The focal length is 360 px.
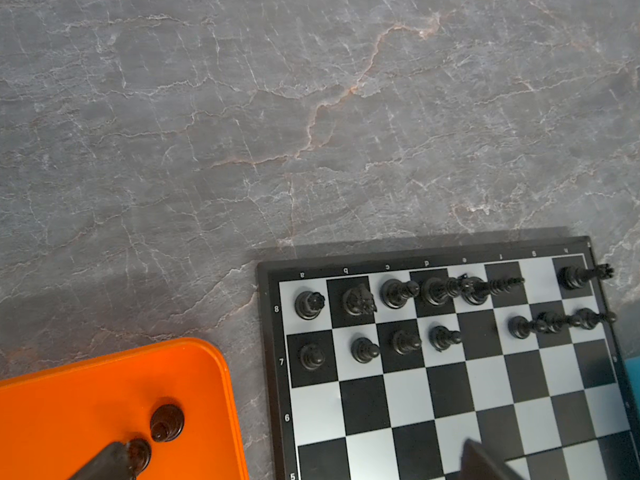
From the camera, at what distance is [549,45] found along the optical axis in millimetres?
386

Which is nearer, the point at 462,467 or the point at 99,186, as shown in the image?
the point at 462,467

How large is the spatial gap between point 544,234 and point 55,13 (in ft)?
1.406

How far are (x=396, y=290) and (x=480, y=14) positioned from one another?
11.47 inches

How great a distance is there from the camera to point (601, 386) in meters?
0.281

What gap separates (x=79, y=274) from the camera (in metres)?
0.221

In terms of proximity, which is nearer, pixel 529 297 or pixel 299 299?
pixel 299 299

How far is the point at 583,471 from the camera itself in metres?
0.259

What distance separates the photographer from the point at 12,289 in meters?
0.209

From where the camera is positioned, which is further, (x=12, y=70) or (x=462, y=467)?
(x=12, y=70)

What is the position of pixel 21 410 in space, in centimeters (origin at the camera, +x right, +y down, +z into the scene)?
(-17.4, 9.3, 19.2)

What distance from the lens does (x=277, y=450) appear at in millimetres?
214

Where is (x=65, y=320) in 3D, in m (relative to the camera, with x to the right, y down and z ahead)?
(-0.161, 0.048, 0.213)

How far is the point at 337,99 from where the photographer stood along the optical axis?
12.01 inches

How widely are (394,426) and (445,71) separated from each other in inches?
11.38

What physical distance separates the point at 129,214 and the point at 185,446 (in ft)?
0.481

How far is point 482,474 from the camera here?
83mm

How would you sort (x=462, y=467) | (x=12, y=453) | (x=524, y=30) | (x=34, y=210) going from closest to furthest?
(x=462, y=467) → (x=12, y=453) → (x=34, y=210) → (x=524, y=30)

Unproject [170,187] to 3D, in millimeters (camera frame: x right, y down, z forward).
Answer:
(-108, -35, 251)

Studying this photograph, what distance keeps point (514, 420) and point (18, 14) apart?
1.481 feet

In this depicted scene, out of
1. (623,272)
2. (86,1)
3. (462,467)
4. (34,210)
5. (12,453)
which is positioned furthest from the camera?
(623,272)

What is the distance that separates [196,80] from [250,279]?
0.153 metres

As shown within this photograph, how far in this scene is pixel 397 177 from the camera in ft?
0.988
